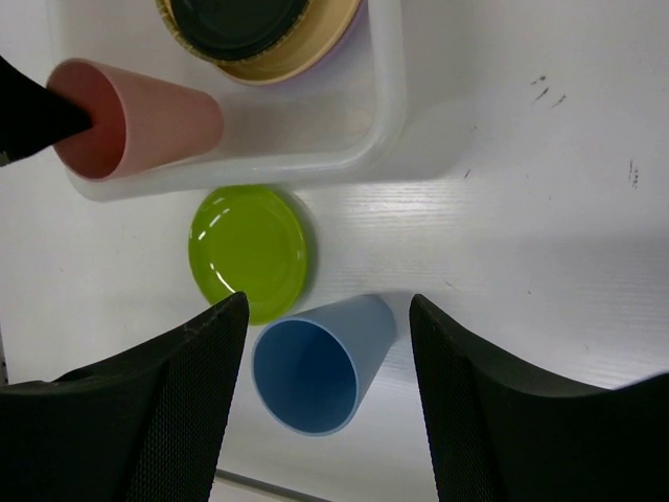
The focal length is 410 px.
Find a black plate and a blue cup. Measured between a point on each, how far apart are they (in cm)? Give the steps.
Black plate: at (228, 30), depth ≈ 37.7 cm
Blue cup: at (319, 358), depth ≈ 36.1 cm
Gap across the image ≈ 31.0 cm
Depth gap = 37.7 - 36.1 = 1.6 cm
Straight-line distance = sqrt(gap across the image^2 + depth gap^2) = sqrt(31.0^2 + 1.6^2) = 31.0 cm
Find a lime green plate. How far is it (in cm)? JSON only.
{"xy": [247, 245], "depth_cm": 43.6}
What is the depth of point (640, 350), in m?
0.307
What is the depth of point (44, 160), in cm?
57.1
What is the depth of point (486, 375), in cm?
7.5
